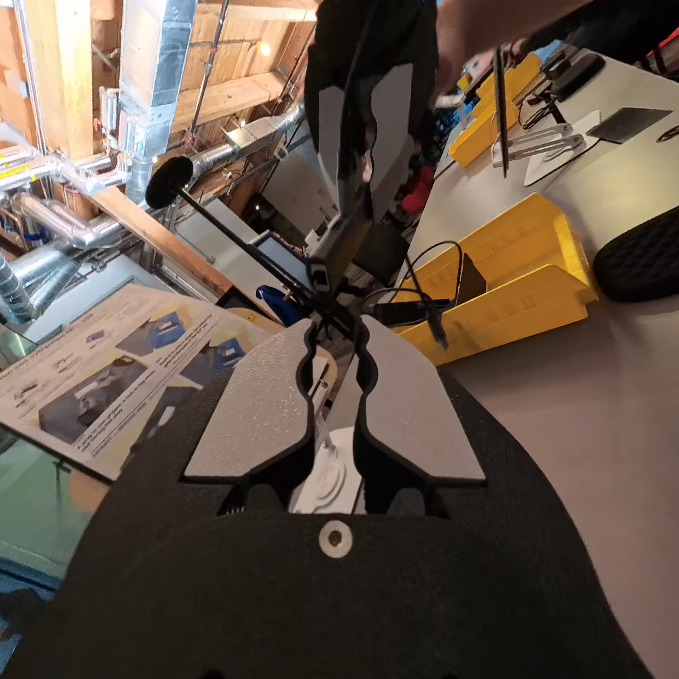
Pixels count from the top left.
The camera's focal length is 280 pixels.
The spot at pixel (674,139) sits 44.1 centimetres from the camera.
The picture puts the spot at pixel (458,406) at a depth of 8.1 centimetres.
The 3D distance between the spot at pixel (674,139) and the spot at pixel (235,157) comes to 521.3 centimetres.
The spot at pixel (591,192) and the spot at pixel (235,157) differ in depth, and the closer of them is the spot at pixel (591,192).
